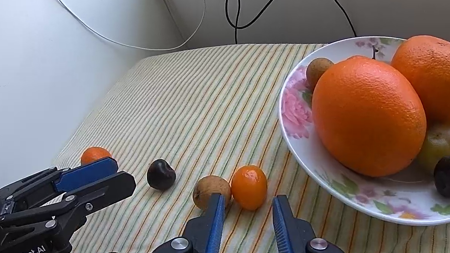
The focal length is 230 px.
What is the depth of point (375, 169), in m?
0.104
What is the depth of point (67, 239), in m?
0.084
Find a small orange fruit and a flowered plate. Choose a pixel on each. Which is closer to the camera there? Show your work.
Small orange fruit: at (249, 180), depth ≈ 14.1 cm
Flowered plate: at (405, 197), depth ≈ 9.8 cm
Compare the depths: 9.8 < 14.1
Closer to the camera: flowered plate
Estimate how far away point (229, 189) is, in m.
0.146
